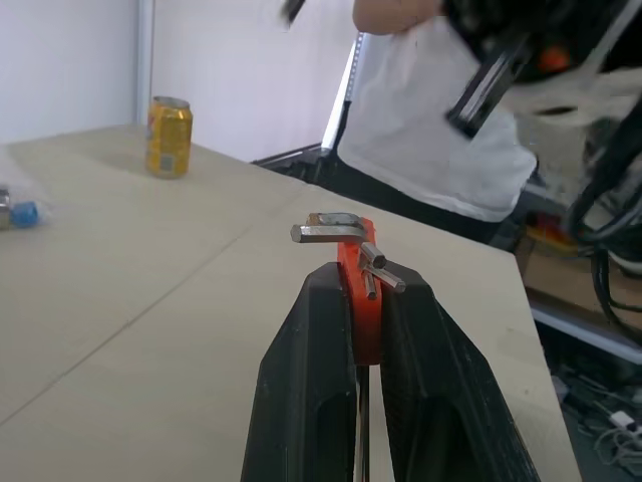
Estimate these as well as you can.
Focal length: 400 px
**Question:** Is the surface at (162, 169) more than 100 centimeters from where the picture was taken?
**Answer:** no

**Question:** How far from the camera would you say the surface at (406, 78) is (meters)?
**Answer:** Maybe 0.752 meters.

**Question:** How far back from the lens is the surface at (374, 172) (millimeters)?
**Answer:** 826 millimeters.

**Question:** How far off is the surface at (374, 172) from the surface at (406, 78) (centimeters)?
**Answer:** It comes to 18.9 centimeters.

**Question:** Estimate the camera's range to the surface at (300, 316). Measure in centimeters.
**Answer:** Close to 7.2 centimeters.

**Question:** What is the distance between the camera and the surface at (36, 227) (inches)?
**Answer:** About 16.1 inches.

